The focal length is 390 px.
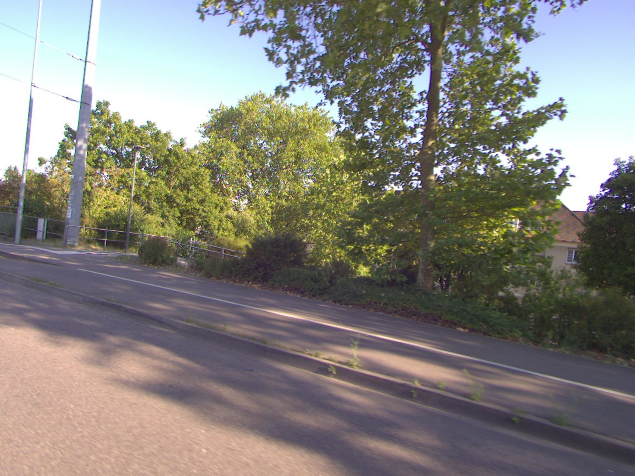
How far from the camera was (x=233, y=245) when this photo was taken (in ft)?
55.1

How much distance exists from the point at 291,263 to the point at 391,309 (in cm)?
335

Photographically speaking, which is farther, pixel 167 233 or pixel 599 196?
pixel 599 196

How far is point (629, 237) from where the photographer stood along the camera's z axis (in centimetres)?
2578

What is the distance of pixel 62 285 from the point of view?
7859 mm

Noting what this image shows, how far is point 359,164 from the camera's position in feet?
31.8

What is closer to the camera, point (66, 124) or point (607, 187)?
point (66, 124)

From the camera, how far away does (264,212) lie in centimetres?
3491

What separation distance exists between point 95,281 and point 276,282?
14.1ft

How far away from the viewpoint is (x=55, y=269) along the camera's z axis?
991 centimetres

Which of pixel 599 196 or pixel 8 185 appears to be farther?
pixel 599 196

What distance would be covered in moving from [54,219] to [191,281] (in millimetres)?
10972

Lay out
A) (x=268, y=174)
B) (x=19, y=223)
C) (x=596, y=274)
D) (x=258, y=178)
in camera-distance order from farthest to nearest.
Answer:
(x=258, y=178) → (x=268, y=174) → (x=596, y=274) → (x=19, y=223)

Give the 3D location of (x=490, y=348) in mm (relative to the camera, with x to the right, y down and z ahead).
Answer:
(2875, 1773, 6654)

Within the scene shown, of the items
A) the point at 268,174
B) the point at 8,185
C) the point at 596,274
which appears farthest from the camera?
the point at 268,174

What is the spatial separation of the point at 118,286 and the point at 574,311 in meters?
9.24

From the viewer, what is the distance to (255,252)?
1088cm

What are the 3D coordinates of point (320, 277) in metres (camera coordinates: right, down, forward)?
(0.08, 0.98, 10.19)

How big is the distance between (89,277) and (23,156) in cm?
1041

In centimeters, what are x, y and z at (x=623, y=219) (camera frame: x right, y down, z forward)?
(2059, -121, 2763)

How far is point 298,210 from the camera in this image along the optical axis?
3544 centimetres

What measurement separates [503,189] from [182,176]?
2521 cm

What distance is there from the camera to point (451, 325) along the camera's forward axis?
26.4 feet
